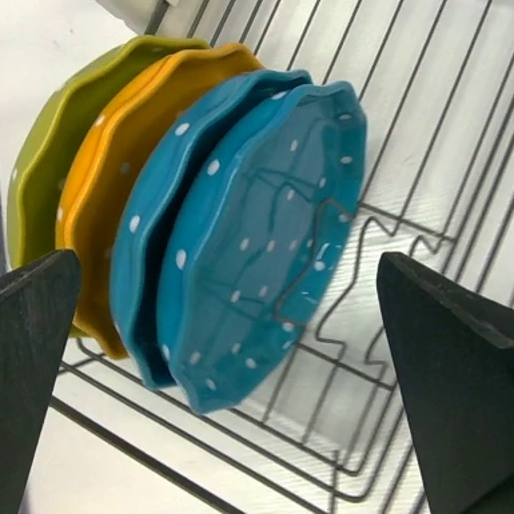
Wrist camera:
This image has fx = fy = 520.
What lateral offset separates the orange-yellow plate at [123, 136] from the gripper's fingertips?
Left: 53 mm

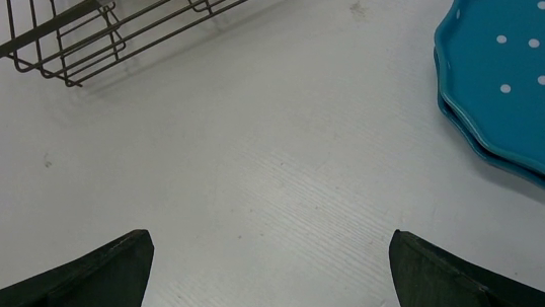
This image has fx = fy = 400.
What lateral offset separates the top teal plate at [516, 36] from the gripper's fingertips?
Right: 193 mm

